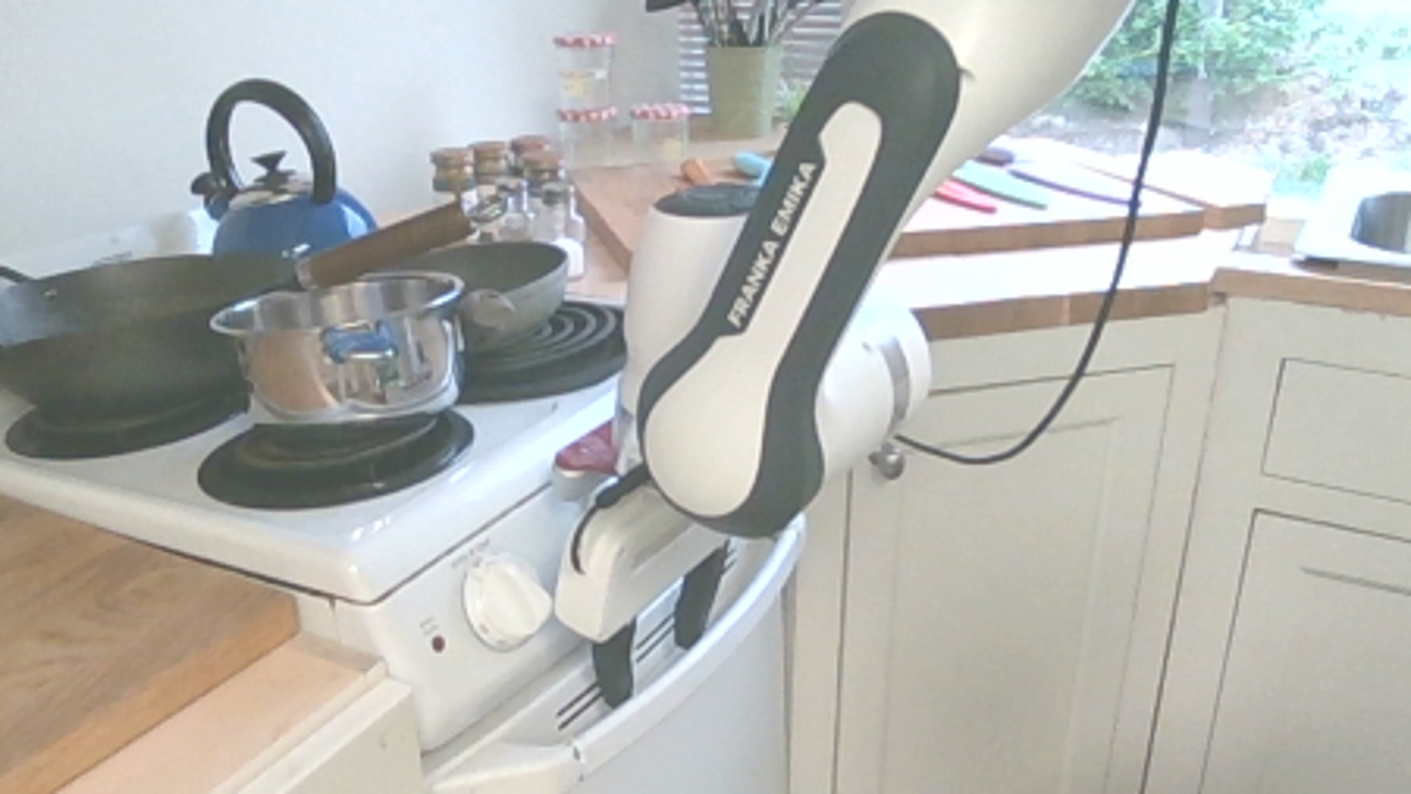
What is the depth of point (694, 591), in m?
0.853
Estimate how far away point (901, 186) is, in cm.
50.5
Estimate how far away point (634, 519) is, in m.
0.711
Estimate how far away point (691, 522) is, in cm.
77.3
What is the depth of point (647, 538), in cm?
72.5
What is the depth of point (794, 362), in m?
0.549
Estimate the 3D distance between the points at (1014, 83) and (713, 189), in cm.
21.3
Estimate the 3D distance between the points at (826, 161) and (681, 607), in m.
0.424
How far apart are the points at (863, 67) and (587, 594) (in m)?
0.340
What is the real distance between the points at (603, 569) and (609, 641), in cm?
9.3
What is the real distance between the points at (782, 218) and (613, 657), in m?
0.349
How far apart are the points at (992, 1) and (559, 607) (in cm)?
40.6
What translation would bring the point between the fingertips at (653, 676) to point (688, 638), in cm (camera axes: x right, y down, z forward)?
2.6, -2.2, 2.3
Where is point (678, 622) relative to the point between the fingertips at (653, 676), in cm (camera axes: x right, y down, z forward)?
1.9, -3.3, 2.3
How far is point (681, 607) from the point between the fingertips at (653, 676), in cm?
5.2
